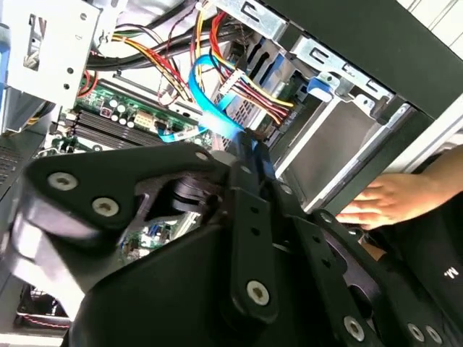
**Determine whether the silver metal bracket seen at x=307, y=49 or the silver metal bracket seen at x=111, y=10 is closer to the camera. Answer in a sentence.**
Between the silver metal bracket seen at x=307, y=49 and the silver metal bracket seen at x=111, y=10, the lens is nearest to the silver metal bracket seen at x=307, y=49.

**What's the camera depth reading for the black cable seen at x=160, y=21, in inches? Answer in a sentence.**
The depth of the black cable seen at x=160, y=21 is 11.3 inches.

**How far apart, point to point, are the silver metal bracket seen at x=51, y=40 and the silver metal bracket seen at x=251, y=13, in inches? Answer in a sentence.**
Between the silver metal bracket seen at x=51, y=40 and the silver metal bracket seen at x=251, y=13, the distance is 4.1 inches.

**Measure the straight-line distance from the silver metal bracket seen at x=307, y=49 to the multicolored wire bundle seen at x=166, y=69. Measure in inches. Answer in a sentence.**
The multicolored wire bundle seen at x=166, y=69 lies at a distance from the silver metal bracket seen at x=307, y=49 of about 5.1 inches.

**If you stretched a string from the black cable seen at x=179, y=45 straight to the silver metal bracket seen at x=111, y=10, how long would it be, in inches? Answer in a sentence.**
The distance separating the black cable seen at x=179, y=45 and the silver metal bracket seen at x=111, y=10 is roughly 2.3 inches.

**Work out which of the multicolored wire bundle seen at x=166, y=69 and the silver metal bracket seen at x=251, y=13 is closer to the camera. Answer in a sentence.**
Looking at the multicolored wire bundle seen at x=166, y=69 and the silver metal bracket seen at x=251, y=13, the camera sits closer to the silver metal bracket.

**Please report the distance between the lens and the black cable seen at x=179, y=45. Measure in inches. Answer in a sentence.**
The camera sees the black cable seen at x=179, y=45 at a depth of 9.8 inches.

